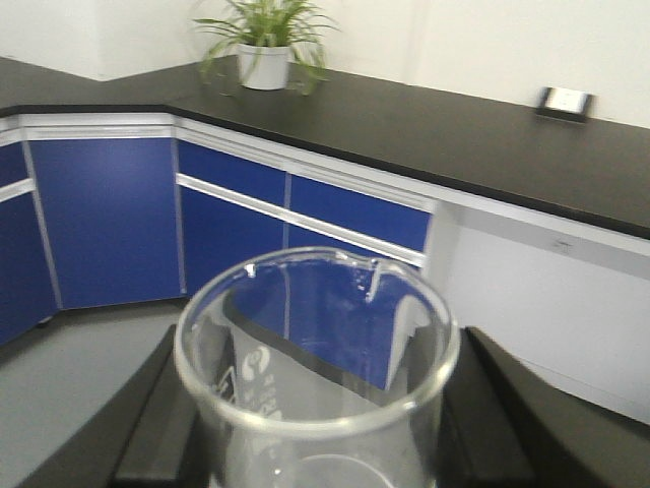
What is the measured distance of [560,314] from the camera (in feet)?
4.72

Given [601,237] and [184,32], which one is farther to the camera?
[184,32]

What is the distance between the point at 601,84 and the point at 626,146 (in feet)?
0.91

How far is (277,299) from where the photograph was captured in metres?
0.13

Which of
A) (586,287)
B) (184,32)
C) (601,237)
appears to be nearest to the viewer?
(601,237)

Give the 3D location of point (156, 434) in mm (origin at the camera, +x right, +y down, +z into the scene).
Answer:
(-26, 32, 78)

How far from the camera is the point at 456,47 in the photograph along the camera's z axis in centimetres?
164.7

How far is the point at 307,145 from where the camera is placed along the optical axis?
120.9 centimetres

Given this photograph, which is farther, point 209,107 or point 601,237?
point 209,107

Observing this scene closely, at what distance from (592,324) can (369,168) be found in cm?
79.3

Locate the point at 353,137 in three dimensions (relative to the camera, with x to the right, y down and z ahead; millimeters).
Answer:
(71, -215, 1241)

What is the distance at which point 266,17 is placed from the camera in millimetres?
1470

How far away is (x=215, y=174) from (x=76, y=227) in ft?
1.49

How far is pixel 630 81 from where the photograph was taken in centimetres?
143.9

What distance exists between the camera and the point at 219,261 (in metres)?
1.56

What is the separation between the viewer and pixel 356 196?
122.4 centimetres

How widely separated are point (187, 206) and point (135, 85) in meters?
0.39

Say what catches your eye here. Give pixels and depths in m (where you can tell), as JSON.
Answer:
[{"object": "beaker", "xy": [315, 305]}, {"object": "potted plant", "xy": [266, 46], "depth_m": 1.510}, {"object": "small socket box", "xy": [565, 99], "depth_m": 1.498}]
